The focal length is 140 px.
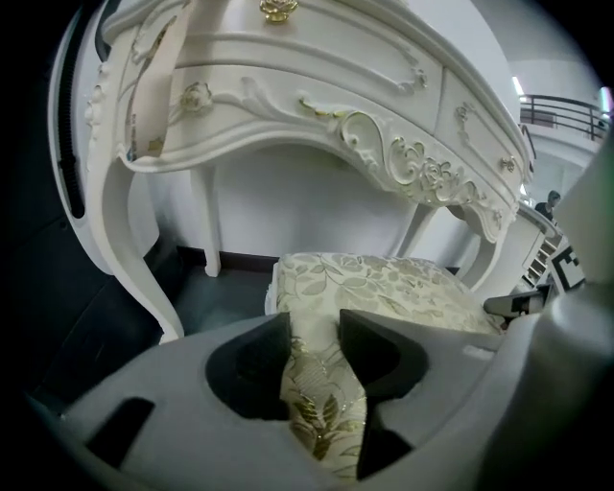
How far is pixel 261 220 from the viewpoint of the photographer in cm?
57.9

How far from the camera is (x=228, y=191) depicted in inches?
19.51

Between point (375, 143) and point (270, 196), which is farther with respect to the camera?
point (270, 196)

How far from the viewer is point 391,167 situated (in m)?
0.132

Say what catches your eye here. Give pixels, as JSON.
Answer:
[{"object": "white carved dressing table", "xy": [316, 85]}]

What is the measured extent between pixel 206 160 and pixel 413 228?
76.5cm

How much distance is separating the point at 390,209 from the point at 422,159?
547 millimetres

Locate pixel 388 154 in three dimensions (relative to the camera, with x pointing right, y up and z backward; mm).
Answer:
(78, 93, -125)

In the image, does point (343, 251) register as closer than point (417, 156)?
No

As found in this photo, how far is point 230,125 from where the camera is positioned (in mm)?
88

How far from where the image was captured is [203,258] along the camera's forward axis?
0.613 m

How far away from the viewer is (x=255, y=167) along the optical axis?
46.3cm

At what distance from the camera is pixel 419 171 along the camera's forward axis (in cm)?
13.4

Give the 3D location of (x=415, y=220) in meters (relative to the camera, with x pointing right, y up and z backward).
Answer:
(0.491, 0.119, -0.593)

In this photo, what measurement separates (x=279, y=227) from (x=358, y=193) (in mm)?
358

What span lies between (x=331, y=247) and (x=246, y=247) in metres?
0.405

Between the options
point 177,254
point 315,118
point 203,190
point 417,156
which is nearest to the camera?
point 315,118

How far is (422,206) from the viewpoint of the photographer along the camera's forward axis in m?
0.553
